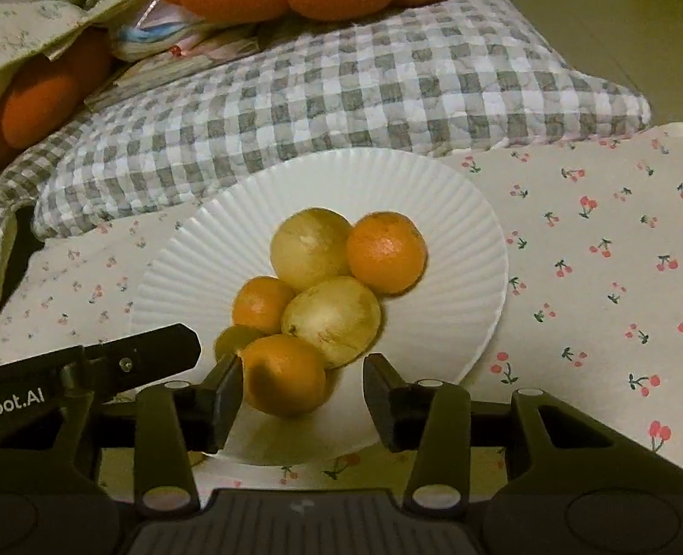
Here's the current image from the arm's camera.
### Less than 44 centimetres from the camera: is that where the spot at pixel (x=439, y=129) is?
yes

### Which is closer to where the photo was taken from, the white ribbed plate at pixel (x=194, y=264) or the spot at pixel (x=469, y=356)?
the spot at pixel (x=469, y=356)

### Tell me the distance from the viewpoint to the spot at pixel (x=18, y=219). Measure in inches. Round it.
approx. 17 inches

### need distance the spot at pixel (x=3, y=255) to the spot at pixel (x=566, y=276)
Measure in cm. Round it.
approx. 53 centimetres

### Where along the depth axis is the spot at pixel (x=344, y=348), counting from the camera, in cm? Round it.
approx. 21 centimetres

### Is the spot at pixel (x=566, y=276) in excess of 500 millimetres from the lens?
no

